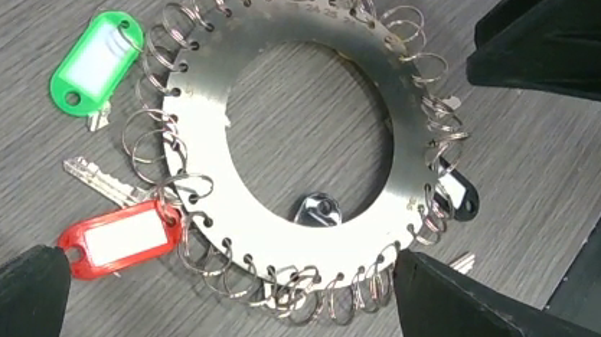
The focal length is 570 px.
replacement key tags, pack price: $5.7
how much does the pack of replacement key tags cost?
$5.7
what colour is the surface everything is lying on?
grey
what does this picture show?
a flat metal ring with lots of small split rings around its edge, plus some keys and coloured key tags, on a grey wood-grain surface.
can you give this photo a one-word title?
keyring
